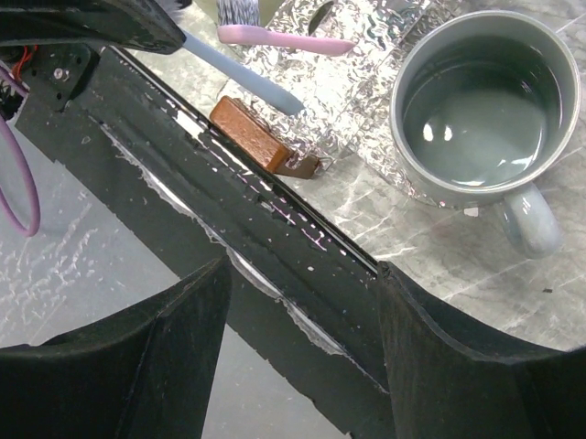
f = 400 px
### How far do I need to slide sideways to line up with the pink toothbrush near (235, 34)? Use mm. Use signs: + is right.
-21

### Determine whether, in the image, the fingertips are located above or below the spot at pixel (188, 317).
above

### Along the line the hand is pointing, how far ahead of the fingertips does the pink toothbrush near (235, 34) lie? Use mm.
50

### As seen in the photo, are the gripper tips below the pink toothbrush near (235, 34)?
yep

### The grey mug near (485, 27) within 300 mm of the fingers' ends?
yep

